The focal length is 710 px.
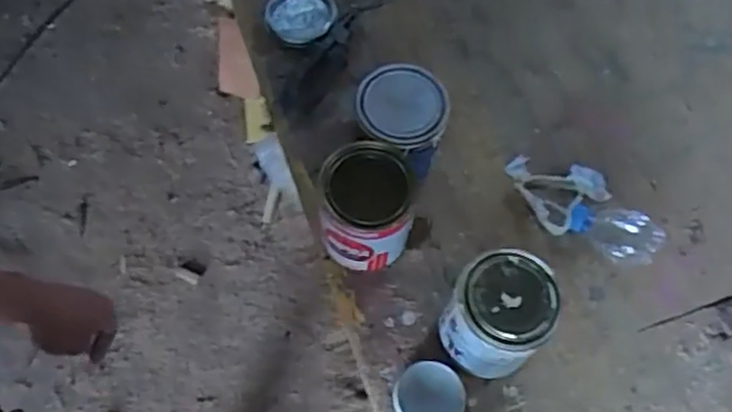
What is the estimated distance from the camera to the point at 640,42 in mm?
1008

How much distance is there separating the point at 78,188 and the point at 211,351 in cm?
54.0

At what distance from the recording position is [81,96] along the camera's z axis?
73.91 inches

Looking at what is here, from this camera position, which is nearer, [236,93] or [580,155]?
[580,155]

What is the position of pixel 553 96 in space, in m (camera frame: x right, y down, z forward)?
(0.254, -0.149, 0.954)

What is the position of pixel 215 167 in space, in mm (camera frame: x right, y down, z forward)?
(-387, -99, 1812)

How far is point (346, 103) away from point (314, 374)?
85.6 centimetres

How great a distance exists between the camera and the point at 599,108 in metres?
0.956

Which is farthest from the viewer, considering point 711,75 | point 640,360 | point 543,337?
point 711,75

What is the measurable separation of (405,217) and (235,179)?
3.627 feet

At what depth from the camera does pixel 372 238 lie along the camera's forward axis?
2.490ft

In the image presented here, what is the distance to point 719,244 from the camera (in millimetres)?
898

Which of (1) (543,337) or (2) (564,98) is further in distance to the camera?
(2) (564,98)

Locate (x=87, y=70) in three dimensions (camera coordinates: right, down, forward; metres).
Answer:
(-0.754, -0.368, 1.907)

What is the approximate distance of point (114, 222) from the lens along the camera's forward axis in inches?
68.46

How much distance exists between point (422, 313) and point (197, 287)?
0.980 m

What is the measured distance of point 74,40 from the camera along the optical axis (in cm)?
195.2

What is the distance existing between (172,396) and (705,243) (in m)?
1.169

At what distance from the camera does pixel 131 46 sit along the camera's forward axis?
194.5cm

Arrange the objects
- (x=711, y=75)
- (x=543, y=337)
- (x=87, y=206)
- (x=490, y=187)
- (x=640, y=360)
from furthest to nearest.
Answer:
(x=87, y=206) > (x=711, y=75) > (x=490, y=187) > (x=640, y=360) > (x=543, y=337)

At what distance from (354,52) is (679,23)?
477 millimetres

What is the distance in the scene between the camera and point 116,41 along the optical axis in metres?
1.944

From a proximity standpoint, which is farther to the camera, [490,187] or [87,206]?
[87,206]
